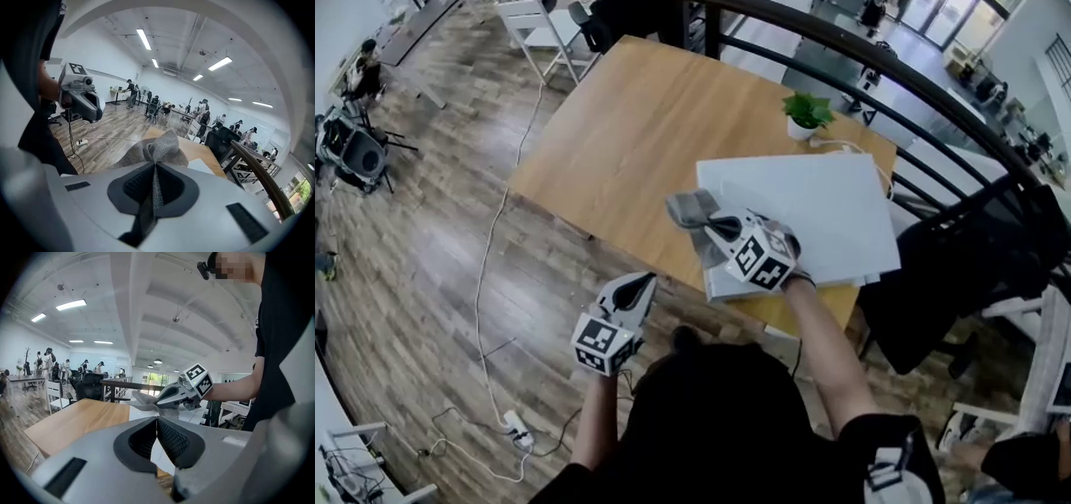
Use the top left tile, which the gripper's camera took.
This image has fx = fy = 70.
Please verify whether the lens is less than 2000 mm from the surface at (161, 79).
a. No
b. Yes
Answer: a
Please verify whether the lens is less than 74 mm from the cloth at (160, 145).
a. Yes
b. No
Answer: b
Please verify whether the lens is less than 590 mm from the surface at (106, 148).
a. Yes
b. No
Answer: b
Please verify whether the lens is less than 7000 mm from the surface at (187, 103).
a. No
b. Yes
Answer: b
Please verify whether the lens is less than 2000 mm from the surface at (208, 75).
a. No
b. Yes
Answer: a
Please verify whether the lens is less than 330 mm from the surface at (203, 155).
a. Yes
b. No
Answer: b
